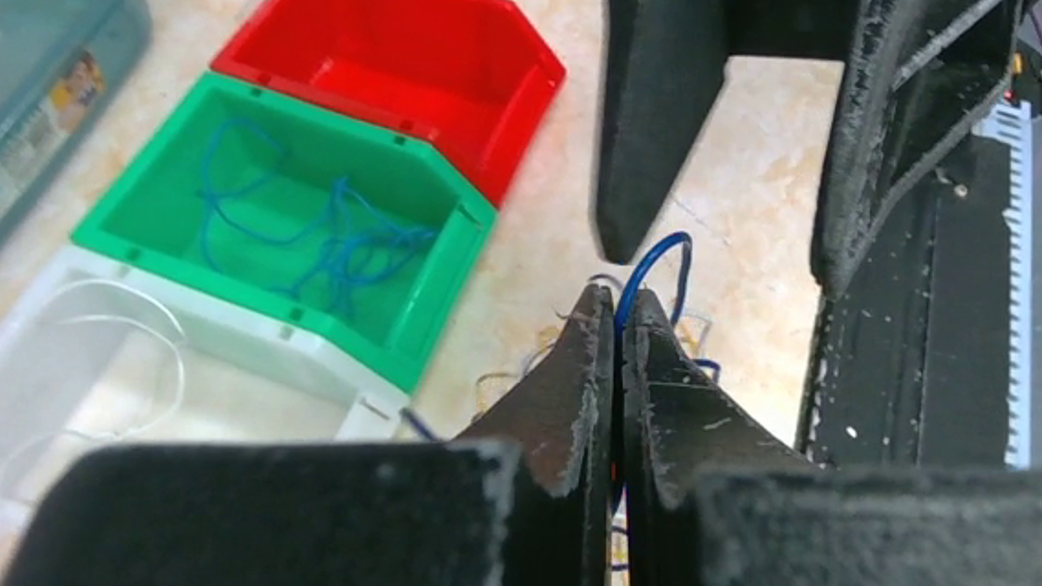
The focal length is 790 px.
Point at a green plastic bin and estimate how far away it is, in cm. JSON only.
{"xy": [249, 143], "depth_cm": 47.7}
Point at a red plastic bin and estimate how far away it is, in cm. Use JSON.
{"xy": [411, 52], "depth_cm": 54.8}
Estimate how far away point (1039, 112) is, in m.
0.601
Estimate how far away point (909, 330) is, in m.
0.494
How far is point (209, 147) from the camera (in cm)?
45.6
